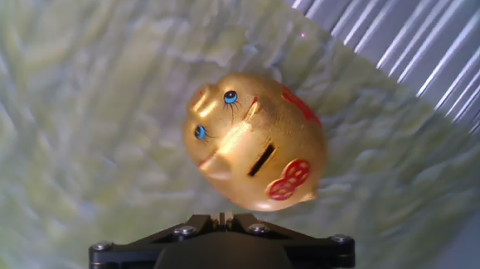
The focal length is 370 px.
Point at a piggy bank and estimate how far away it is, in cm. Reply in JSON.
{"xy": [255, 144], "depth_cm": 33.3}
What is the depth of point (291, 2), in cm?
40.8
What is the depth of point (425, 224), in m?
0.581
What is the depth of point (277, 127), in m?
0.335
